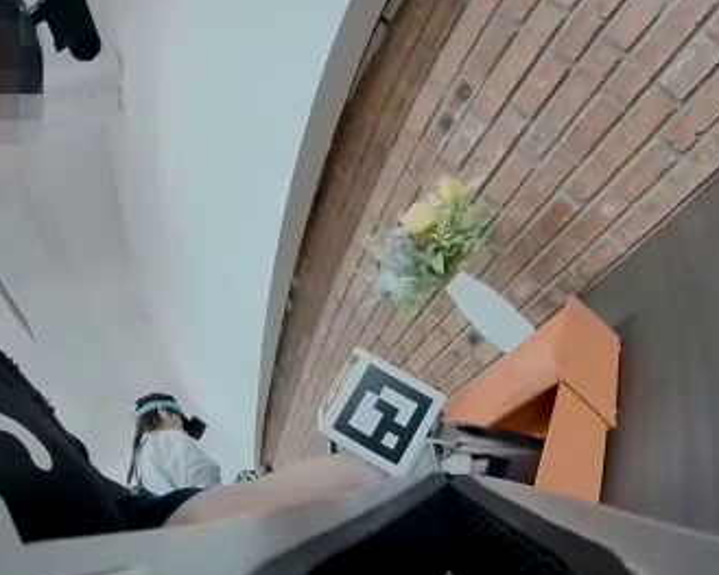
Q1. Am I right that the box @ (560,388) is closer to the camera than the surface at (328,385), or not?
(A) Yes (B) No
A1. A

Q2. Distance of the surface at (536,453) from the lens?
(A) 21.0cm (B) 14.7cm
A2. A

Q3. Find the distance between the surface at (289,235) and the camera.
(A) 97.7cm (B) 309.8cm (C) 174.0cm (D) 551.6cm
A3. A

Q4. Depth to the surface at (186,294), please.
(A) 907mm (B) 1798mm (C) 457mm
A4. B

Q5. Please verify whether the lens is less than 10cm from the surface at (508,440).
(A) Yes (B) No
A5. B

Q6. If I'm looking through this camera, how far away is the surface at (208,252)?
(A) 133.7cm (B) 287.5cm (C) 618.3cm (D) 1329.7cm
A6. A

